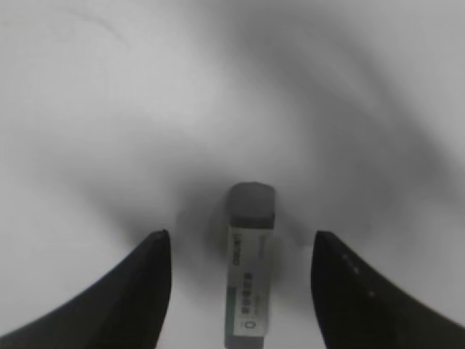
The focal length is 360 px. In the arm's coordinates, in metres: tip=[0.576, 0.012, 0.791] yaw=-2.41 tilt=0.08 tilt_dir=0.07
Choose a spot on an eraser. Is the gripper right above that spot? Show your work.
Eraser: pixel (249, 266)
Spot straight below the gripper: (240, 247)
Offset right in the image ~ 0.003 m
Offset up in the image ~ -0.008 m
Image right, in the arm's axes = (cos(yaw), sin(yaw)) = (cos(-2.41), sin(-2.41)) = (-0.744, -0.668)
Image up, in the arm's axes = (-sin(yaw), cos(yaw)) = (0.668, -0.744)
Move = offset right * image right + offset up * image up = 0.003 * (-0.744, -0.668) + (-0.008) * (0.668, -0.744) = (-0.008, 0.004) m
Target = tip + move = (0.576, 0.012) + (-0.008, 0.004) = (0.568, 0.016) m
Length of the move = sqrt((-0.008)**2 + 0.004**2) = 0.009 m
Lined up (within 0.02 m)? 0.009 < 0.02, so yes
